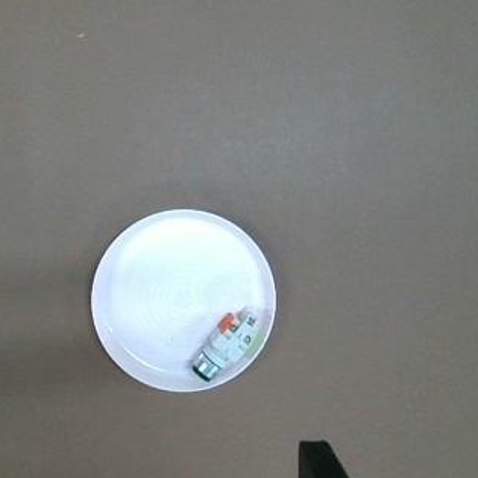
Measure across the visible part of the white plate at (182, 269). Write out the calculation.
Physical span ≈ 18.5 cm
Edge pixels: (142, 381), (223, 219)
Span in the image = √((223 − 142)² + (381 − 219)²) = 181 px
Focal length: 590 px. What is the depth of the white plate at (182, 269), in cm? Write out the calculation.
Depth = focal length × physical span / span in the image = 590 × 18.5 / 181 = 60.3 cm
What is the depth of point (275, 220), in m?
0.600
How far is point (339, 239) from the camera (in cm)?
60.1
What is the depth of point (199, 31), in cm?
58.8
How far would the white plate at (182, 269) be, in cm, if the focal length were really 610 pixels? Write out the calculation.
Depth = focal length × physical span / span in the image = 610 × 18.5 / 181 = 62.3 cm
